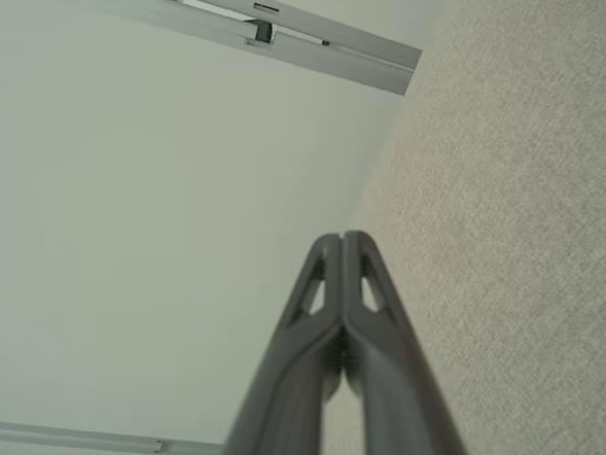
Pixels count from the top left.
(1) Depth estimate for the spot at pixel (43, 190), please.
Solution: 25.9 inches.
(2) Farther one, the spot at pixel (200, 194) or the spot at pixel (43, 429)?
Solution: The spot at pixel (43, 429).
(3) Under 10 inches from the camera, the spot at pixel (278, 137)? (Y/N)
Solution: N.
(4) how far the spot at pixel (200, 194) from the spot at pixel (463, 279)
Solution: 19.4 inches.
